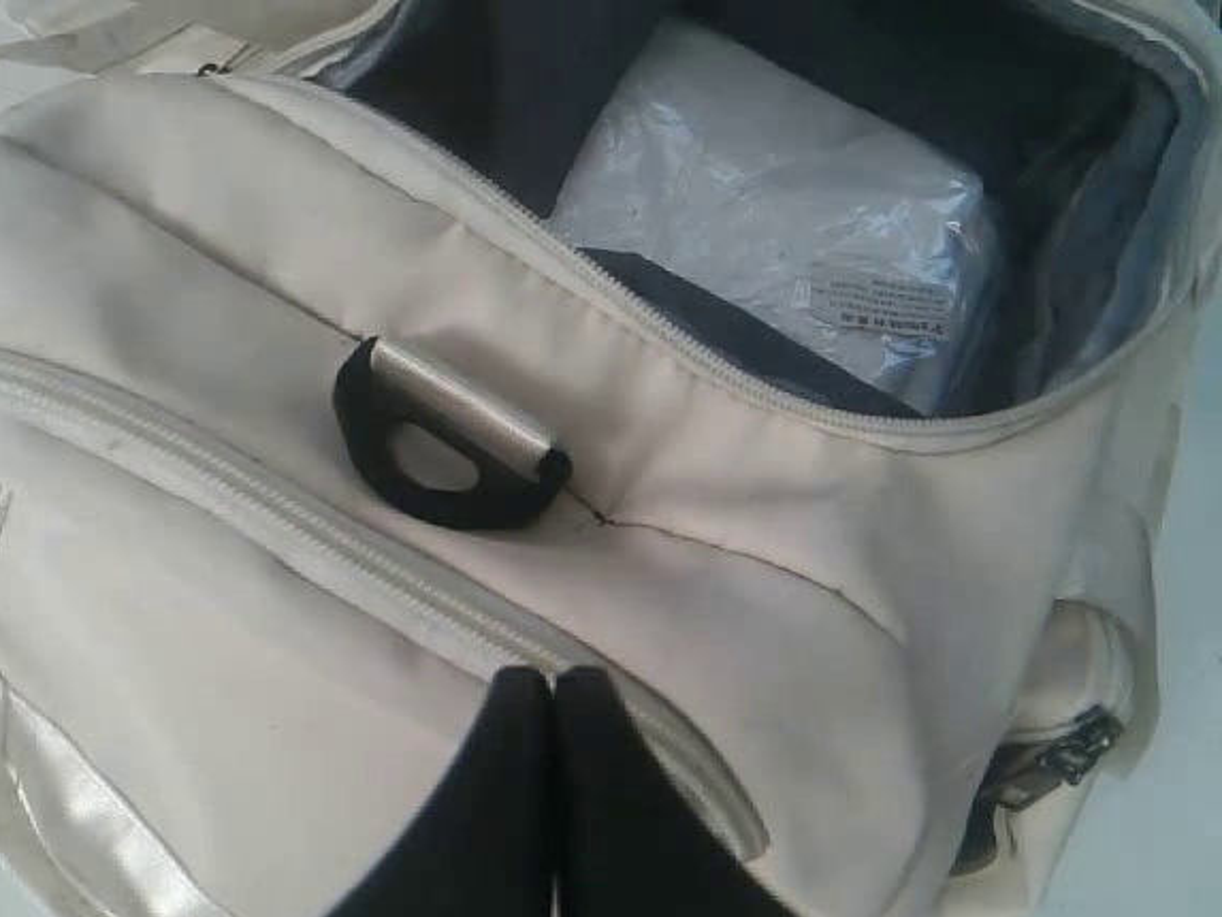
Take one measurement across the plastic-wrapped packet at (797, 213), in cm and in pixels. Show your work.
Real size ≈ 17.0 cm
Endpoints: (600, 118), (984, 303)
Size in pixels = √((984 - 600)² + (303 - 118)²) = 426 px
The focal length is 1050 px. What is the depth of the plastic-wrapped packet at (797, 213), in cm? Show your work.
Depth = focal length · real size / size in pixels = 1050 · 17.0 / 426 = 41.9 cm
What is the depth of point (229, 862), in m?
0.277
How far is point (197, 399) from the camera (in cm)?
18.6
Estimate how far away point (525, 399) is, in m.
0.205
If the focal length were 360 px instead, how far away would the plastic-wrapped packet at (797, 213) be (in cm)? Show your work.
Depth = focal length · real size / size in pixels = 360 · 17.0 / 426 = 14.4 cm
